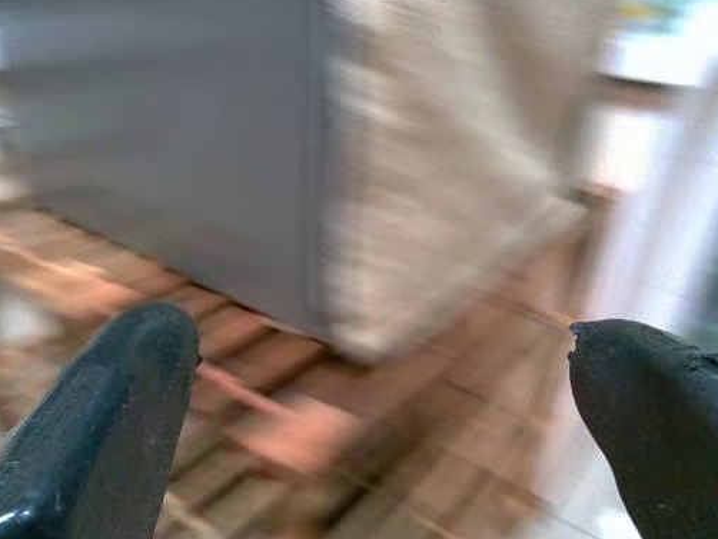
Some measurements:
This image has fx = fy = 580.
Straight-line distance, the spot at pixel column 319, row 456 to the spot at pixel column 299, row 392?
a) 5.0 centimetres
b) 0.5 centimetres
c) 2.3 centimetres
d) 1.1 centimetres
a)
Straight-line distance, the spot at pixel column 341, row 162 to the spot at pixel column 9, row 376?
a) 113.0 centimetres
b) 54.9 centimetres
b)
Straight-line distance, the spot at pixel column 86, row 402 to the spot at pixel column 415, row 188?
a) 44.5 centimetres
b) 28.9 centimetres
b)
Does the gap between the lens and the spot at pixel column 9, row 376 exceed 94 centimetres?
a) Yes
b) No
b)
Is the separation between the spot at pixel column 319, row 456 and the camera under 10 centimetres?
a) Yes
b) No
b)
